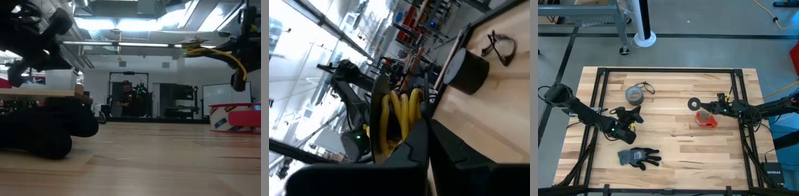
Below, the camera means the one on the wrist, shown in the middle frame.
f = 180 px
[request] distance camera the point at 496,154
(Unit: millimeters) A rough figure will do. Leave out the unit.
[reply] 286
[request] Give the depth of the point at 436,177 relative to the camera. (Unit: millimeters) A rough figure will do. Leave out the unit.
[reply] 87
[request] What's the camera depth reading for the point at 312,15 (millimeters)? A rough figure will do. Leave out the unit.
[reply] 3112
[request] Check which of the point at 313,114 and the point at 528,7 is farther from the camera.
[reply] point at 313,114
